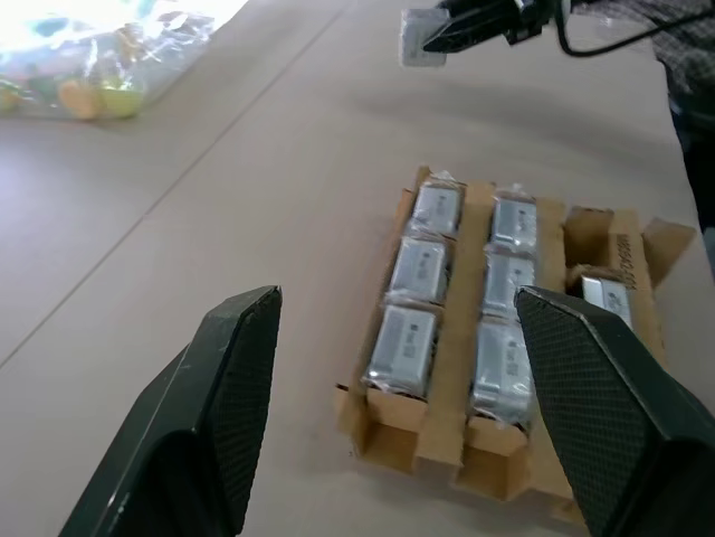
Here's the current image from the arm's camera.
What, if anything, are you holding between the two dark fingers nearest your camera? I am not holding anything between those fingers.
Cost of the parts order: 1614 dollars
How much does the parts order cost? 1614 dollars
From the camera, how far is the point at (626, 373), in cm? Around 6.4 centimetres.
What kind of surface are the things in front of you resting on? They are resting on a plain, light-coloured flat surface with a thin seam running across it.
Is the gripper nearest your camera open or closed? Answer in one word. Open
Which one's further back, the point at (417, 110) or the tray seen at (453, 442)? The point at (417, 110) is deeper.
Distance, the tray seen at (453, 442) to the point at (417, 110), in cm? My estimate is 29.3 centimetres.
